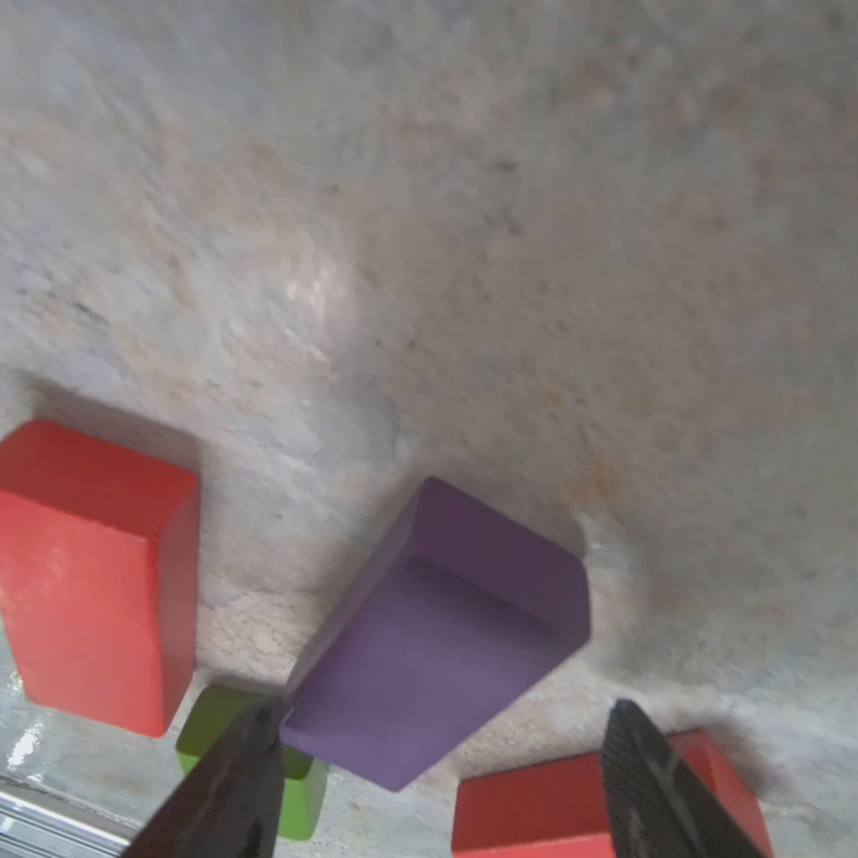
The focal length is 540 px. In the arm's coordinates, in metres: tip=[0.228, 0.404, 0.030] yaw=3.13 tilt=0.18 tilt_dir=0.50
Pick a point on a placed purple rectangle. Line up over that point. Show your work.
Placed purple rectangle: pixel (463, 612)
Going straight down, the gripper lands at: (442, 718)
Offset right in the image: about 0.004 m
Offset up in the image: about 0.029 m
Image right, in the arm's axes = (cos(yaw), sin(yaw)) = (cos(3.13), sin(3.13)) = (-1.000, 0.012)
Image up, in the arm's axes = (-sin(yaw), cos(yaw)) = (-0.012, -1.000)
Move = offset right * image right + offset up * image up = 0.004 * (-1.000, 0.012) + 0.029 * (-0.012, -1.000) = (-0.004, -0.029) m
Target = tip + move = (0.228, 0.404) + (-0.004, -0.029) = (0.224, 0.375) m
Distance to move = sqrt((-0.004)^2 + (-0.029)^2) = 0.029 m
Already lined up (within 0.02 m)? 0.029 >= 0.02, so no
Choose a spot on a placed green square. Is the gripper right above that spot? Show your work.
Placed green square: pixel (222, 702)
Going straight down, the gripper lands at: (442, 718)
Offset right in the image: about -0.052 m
Offset up in the image: about -0.025 m, after correcting for the viewing angle (in raw pixels, the point is above the landing spot)
Image right, in the arm's axes = (cos(yaw), sin(yaw)) = (cos(3.13), sin(3.13)) = (-1.000, 0.012)
Image up, in the arm's axes = (-sin(yaw), cos(yaw)) = (-0.012, -1.000)
Move = offset right * image right + offset up * image up = -0.052 * (-1.000, 0.012) + (-0.025) * (-0.012, -1.000) = (0.052, 0.024) m
Target = tip + move = (0.228, 0.404) + (0.052, 0.024) = (0.280, 0.428) m
Distance to move = sqrt(0.052^2 + 0.024^2) = 0.057 m
Lined up (within 0.02 m)? 0.057 >= 0.02, so no
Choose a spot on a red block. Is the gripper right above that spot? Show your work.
Red block: pixel (82, 511)
Going straight down, the gripper lands at: (442, 718)
Offset right in the image: about -0.054 m
Offset up in the image: about 0.038 m
Image right, in the arm's axes = (cos(yaw), sin(yaw)) = (cos(3.13), sin(3.13)) = (-1.000, 0.012)
Image up, in the arm's axes = (-sin(yaw), cos(yaw)) = (-0.012, -1.000)
Move = offset right * image right + offset up * image up = -0.054 * (-1.000, 0.012) + 0.038 * (-0.012, -1.000) = (0.054, -0.039) m
Target = tip + move = (0.228, 0.404) + (0.054, -0.039) = (0.282, 0.365) m
Distance to move = sqrt(0.054^2 + (-0.039)^2) = 0.067 m
Lined up (within 0.02 m)? 0.067 >= 0.02, so no
